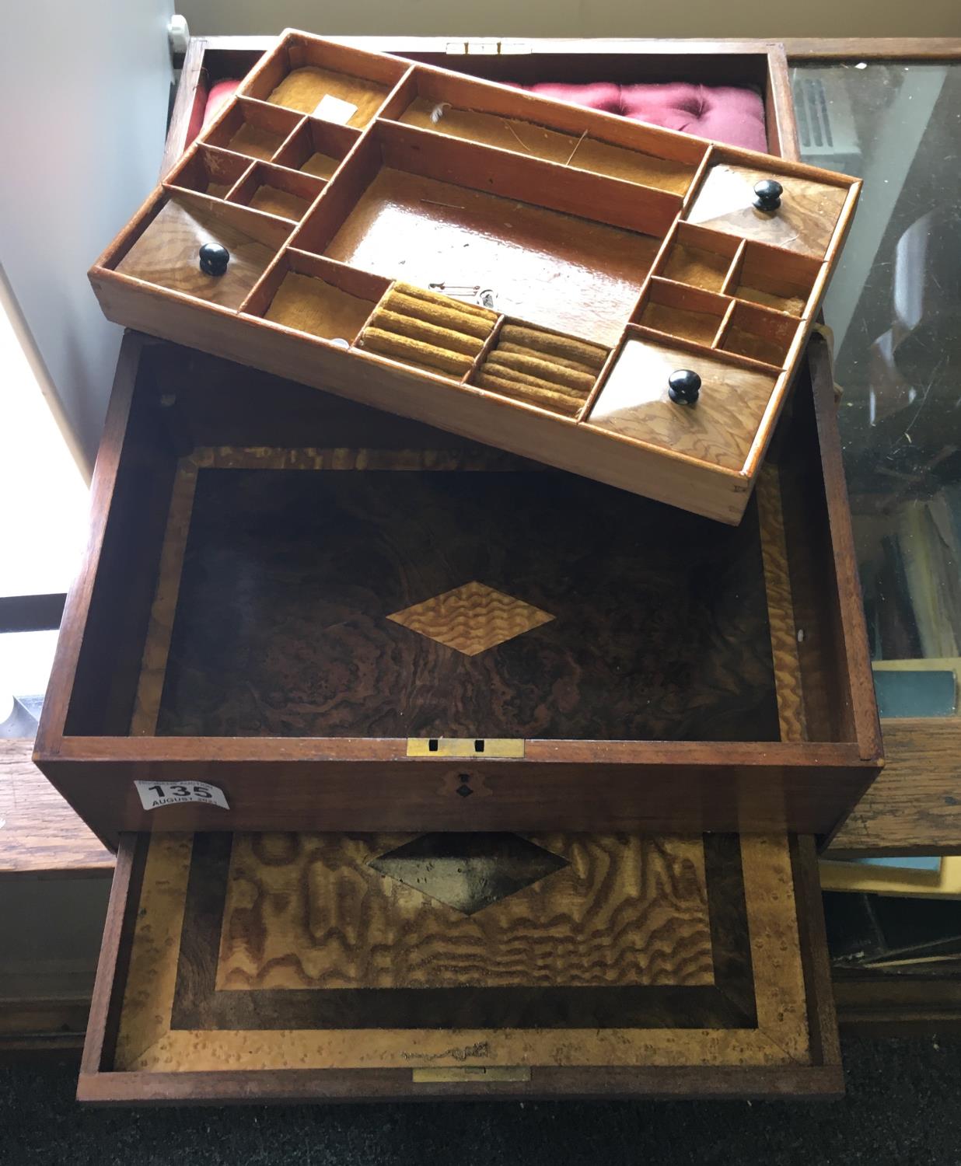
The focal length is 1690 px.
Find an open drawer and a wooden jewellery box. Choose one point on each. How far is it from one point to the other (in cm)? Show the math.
Open drawer: pixel (459, 967), depth ≈ 63.4 cm
Wooden jewellery box: pixel (454, 708), depth ≈ 67.7 cm
Difference across the image ≈ 9.4 cm
Depth difference = 67.7 - 63.4 = 4.3 cm
Straight-line distance = sqrt(difference across the image^2 + depth difference^2) = sqrt(9.4^2 + 4.3^2) = 10.3 cm
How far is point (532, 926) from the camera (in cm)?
64.0
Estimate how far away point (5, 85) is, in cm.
61.4
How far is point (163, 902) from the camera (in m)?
0.641
